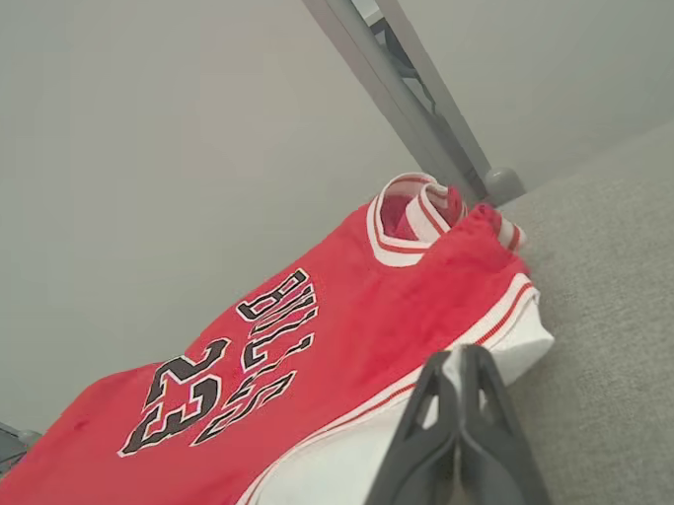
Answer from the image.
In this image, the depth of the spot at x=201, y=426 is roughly 28.8cm.
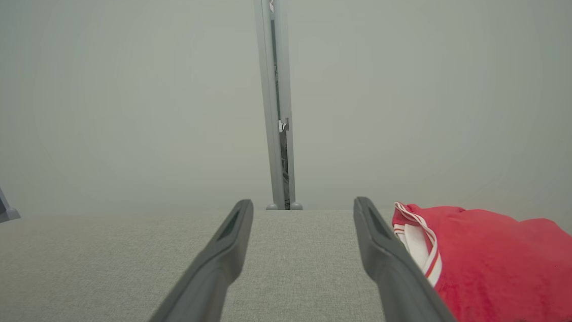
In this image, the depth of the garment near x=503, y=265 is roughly 22.3cm.
